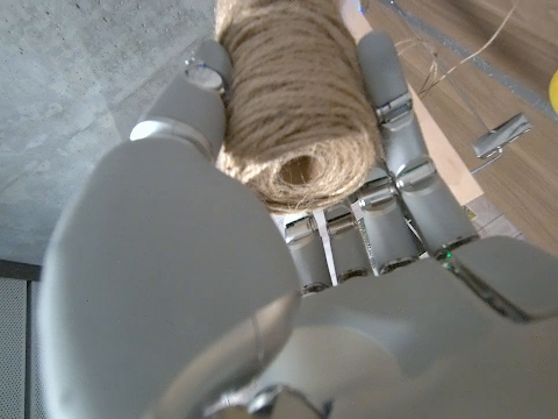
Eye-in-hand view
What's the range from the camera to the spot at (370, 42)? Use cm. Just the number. 10.5
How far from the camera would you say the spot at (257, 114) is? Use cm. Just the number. 8.9
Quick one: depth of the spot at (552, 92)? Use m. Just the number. 0.274
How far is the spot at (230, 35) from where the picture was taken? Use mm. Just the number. 105
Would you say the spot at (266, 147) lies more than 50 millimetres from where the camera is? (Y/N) Y
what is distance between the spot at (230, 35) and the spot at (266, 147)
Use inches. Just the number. 1.9
